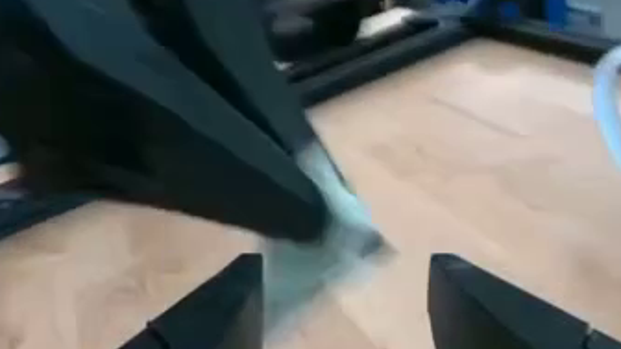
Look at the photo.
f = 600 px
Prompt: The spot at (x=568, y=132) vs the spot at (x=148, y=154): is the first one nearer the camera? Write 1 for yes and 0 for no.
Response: 0

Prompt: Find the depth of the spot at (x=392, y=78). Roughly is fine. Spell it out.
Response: five hundred seventy-eight millimetres

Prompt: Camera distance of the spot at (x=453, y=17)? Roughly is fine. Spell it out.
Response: six hundred twenty-six millimetres

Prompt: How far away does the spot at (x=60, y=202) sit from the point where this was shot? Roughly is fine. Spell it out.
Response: four hundred ninety-three millimetres

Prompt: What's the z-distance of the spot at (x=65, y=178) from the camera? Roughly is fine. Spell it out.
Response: one hundred thirty-seven millimetres

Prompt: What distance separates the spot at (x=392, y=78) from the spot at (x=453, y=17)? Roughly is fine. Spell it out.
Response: one hundred ten millimetres

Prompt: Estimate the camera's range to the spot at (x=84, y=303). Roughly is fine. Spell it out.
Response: three hundred seventy-eight millimetres

